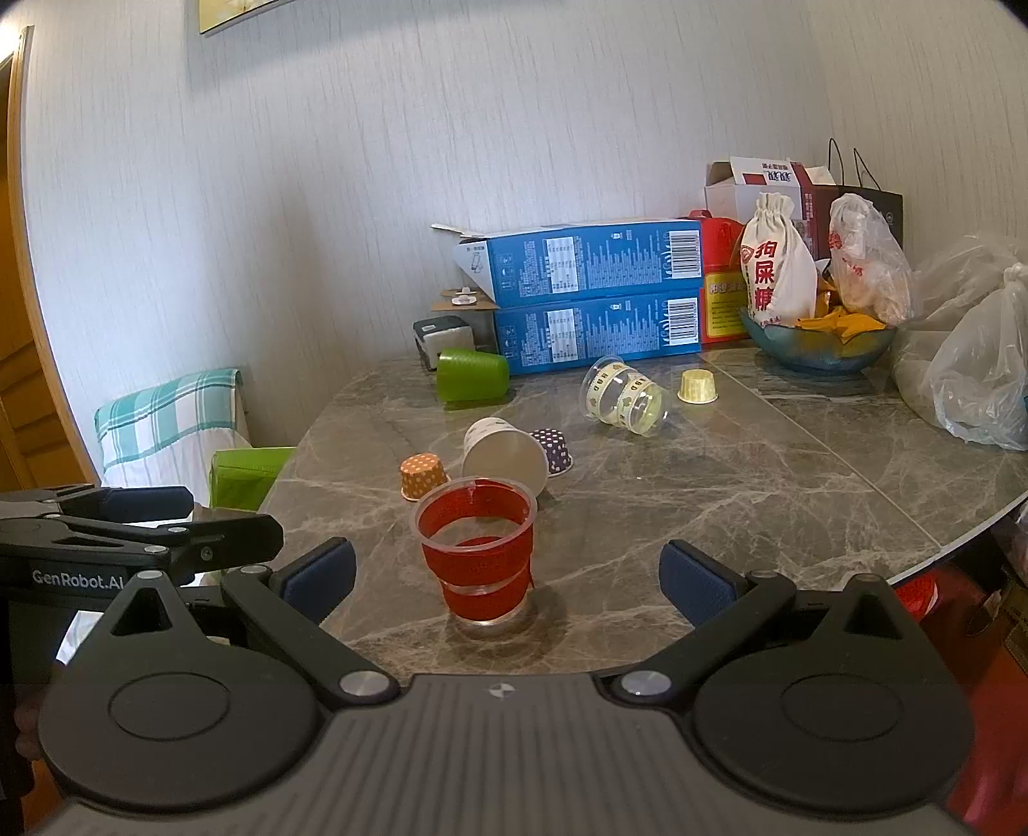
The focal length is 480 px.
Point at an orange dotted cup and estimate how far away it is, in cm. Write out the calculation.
Pixel: (423, 471)
Edge pixels: (401, 486), (440, 461)
Span in the image = √((440 - 401)² + (486 - 461)²) = 46 px
Actual span ≈ 4.4 cm
Distance = focal length × actual span / span in the image = 480 × 4.4 / 46 = 45.9 cm
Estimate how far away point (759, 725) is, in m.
0.04
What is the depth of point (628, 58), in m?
0.70
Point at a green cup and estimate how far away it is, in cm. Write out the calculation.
Pixel: (466, 375)
Edge pixels: (436, 375), (509, 375)
Span in the image = 509 - 436 = 73 px
Actual span ≈ 9.2 cm
Distance = focal length × actual span / span in the image = 480 × 9.2 / 73 = 60.5 cm
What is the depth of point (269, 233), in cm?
79.9
